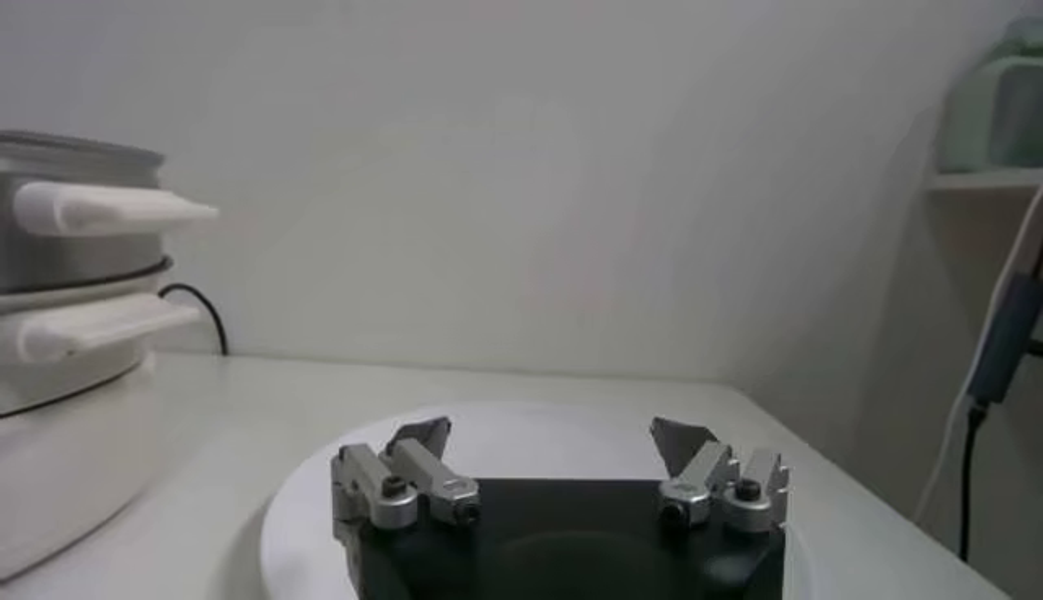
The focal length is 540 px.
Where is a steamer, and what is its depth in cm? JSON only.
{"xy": [66, 229], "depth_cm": 24.4}
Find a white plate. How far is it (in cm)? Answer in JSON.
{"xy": [491, 441], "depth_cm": 44.8}
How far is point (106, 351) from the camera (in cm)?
30.0
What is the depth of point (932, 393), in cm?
71.8
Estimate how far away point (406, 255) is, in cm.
62.9
